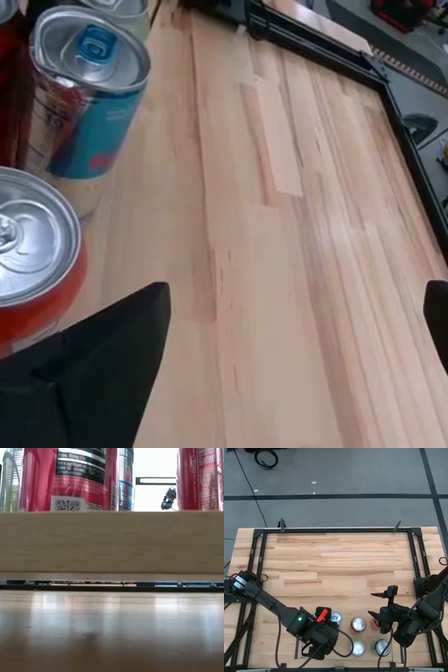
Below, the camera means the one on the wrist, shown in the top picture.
Aiming the end effector at the teal can at pixel 81,87 requires, in the camera image, a move up.
Relative to the jaws, the side-to-side position of the teal can at pixel 81,87 is 0.090 meters left.
Counting only the direction the gripper points, the teal can at pixel 81,87 is ahead of the jaw tips by 0.089 meters.
